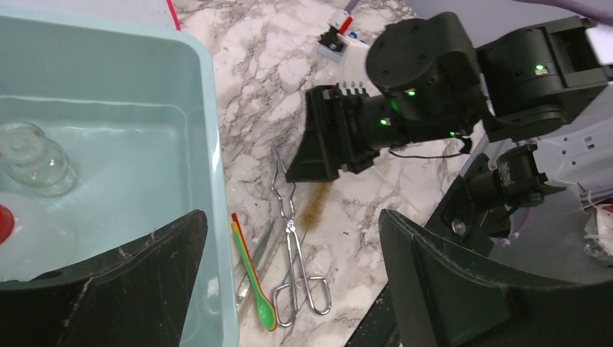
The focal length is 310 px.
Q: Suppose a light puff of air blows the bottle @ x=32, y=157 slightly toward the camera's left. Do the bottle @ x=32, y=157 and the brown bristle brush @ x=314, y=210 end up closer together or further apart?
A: Further apart
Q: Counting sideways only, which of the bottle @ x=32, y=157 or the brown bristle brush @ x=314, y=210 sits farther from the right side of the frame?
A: The bottle
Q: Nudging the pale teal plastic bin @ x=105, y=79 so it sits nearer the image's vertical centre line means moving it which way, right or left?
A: Right
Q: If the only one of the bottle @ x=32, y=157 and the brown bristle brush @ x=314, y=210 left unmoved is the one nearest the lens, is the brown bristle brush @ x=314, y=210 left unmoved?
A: No
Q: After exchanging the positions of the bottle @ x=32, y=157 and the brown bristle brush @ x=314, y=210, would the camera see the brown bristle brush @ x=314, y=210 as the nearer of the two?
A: Yes
